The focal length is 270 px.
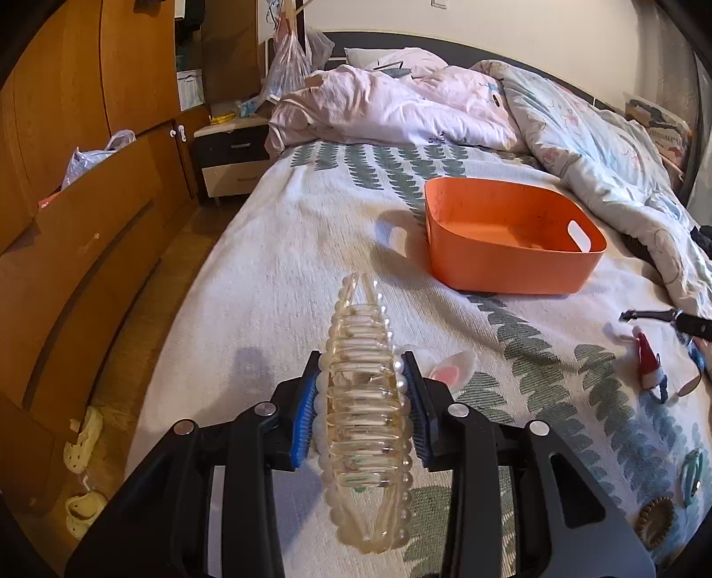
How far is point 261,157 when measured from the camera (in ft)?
3.511

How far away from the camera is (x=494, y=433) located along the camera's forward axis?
66mm

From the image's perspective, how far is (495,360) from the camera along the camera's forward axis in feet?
0.644

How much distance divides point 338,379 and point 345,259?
185 millimetres

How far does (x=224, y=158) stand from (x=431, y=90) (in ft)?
3.098

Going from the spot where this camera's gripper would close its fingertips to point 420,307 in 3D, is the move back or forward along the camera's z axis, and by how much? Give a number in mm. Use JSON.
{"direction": "forward", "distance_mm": 100}

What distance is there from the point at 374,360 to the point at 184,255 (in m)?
1.147

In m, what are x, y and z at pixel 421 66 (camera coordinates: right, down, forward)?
(0.241, -0.844, 0.759)

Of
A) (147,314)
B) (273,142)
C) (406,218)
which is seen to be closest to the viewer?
(406,218)

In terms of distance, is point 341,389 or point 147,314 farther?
point 147,314

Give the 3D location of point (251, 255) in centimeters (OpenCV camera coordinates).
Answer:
(-11.6, -3.8, 28.6)

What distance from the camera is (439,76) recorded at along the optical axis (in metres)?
0.642

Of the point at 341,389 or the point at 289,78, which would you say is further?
the point at 289,78

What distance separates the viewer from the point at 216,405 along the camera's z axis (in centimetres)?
16.2

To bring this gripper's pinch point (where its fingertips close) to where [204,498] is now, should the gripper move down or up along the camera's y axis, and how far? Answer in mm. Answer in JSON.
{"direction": "down", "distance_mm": 19}

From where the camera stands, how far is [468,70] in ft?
2.194

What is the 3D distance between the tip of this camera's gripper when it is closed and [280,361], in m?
0.080

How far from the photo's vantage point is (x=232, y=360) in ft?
0.621

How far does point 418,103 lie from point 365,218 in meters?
0.454

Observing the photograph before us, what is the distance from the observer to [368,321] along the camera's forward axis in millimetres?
109

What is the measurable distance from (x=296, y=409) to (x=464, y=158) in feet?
1.992

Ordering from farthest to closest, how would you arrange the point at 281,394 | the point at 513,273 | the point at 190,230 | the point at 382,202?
the point at 190,230 > the point at 382,202 > the point at 513,273 > the point at 281,394

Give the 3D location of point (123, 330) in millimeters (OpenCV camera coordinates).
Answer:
(-803, 138, 680)

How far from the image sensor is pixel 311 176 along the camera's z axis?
440mm

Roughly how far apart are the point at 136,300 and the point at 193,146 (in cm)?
79.7

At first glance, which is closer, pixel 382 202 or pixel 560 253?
pixel 560 253

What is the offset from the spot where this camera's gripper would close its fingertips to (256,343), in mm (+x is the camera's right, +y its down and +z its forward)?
(-77, 6, 69)
